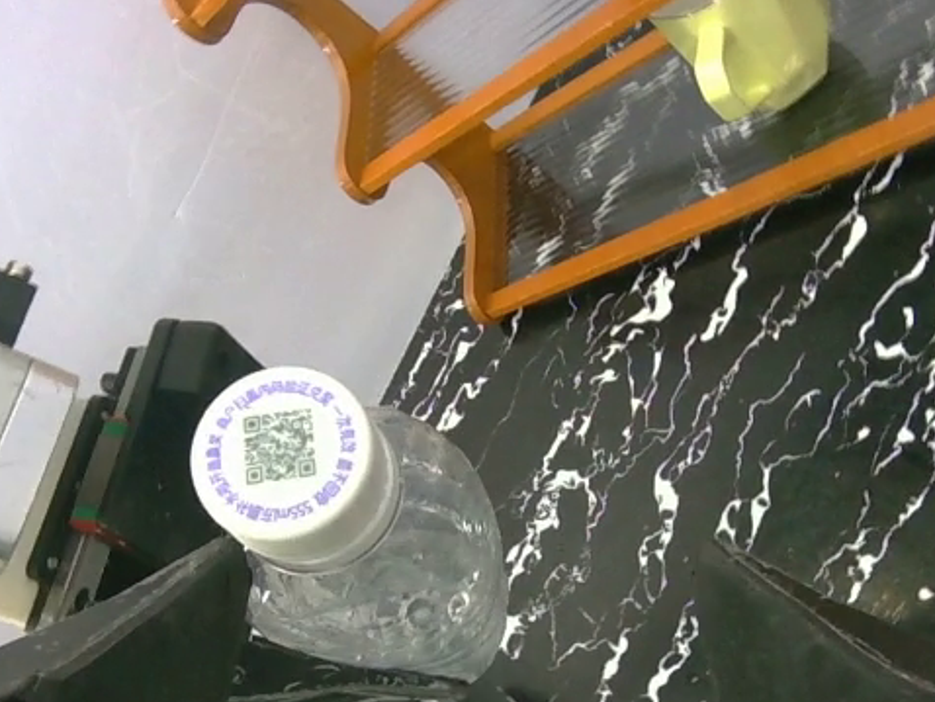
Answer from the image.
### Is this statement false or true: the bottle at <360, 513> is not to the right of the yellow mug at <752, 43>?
True

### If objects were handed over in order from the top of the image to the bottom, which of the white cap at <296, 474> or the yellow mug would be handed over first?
The yellow mug

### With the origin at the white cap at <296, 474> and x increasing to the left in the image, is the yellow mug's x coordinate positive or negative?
Negative

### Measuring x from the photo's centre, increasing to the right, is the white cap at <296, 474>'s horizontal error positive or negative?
Negative

